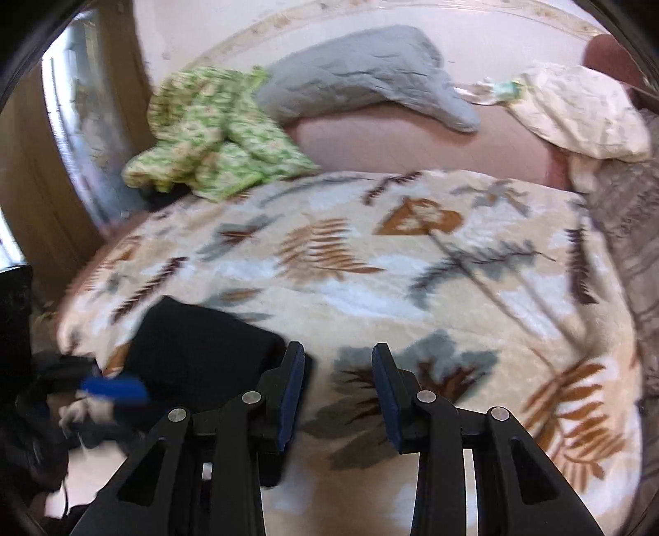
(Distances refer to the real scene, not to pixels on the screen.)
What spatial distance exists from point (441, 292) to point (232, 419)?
26.2cm

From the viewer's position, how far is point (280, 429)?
0.07 m

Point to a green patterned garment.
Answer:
[214, 136]

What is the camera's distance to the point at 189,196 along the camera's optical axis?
69.9 centimetres

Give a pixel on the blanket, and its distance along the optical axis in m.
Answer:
[371, 256], 0.342 m

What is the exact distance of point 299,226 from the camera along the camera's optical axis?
425 millimetres

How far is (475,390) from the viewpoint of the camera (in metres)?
0.19

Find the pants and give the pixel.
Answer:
[202,351]

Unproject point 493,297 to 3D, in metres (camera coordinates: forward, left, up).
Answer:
(0.247, -0.179, -0.017)

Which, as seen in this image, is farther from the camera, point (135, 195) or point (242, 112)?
point (135, 195)

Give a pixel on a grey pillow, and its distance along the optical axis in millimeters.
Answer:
(363,78), 429 millimeters

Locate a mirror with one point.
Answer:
(78, 124)

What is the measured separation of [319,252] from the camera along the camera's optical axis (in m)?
0.37

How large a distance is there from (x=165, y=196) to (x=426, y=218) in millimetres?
825

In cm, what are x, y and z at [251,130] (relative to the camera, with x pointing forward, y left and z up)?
(56.5, 22.5, 40.9)

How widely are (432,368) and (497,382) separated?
67mm

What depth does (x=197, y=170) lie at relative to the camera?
2.005 feet

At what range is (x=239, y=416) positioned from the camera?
0.07 meters

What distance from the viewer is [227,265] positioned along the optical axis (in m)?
0.35

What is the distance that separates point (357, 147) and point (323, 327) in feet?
1.65

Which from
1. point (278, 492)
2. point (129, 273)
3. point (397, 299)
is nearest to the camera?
point (278, 492)

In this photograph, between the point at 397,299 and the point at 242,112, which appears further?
the point at 242,112

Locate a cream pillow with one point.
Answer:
[585, 116]
